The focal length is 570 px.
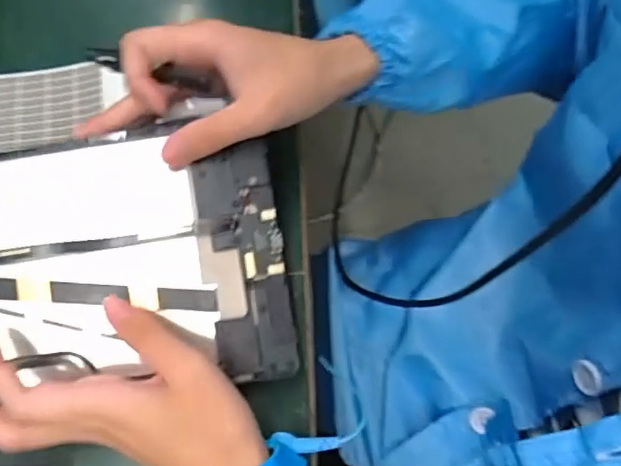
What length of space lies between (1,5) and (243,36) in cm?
28.6

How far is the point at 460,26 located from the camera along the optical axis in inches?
14.70

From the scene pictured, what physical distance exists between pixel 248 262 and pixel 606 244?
0.615 feet

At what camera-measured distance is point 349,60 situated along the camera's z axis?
1.114ft

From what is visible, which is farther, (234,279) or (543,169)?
(543,169)

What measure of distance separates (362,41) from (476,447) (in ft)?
0.982

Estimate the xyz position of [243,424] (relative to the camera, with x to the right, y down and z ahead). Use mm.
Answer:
(-33, 91, 271)

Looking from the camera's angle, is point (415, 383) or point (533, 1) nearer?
point (533, 1)

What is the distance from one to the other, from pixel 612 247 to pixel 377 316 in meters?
0.222

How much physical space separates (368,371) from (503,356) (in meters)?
0.106

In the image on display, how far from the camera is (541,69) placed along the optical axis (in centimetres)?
44.6

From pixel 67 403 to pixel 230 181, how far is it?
147mm

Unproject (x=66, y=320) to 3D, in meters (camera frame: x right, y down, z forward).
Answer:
(-0.137, 0.049, 0.301)

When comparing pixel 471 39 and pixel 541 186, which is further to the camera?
pixel 541 186

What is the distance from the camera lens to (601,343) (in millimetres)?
352

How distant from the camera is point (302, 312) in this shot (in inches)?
13.97

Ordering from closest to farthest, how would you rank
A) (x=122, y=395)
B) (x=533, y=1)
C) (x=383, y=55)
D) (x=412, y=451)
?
1. (x=122, y=395)
2. (x=383, y=55)
3. (x=533, y=1)
4. (x=412, y=451)

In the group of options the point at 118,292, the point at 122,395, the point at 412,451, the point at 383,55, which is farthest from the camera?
the point at 412,451

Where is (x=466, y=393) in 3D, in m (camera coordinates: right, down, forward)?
(0.111, 0.119, 0.453)

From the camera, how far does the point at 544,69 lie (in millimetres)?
448

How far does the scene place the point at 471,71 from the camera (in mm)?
371

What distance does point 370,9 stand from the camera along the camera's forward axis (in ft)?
1.175

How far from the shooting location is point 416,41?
0.346 metres
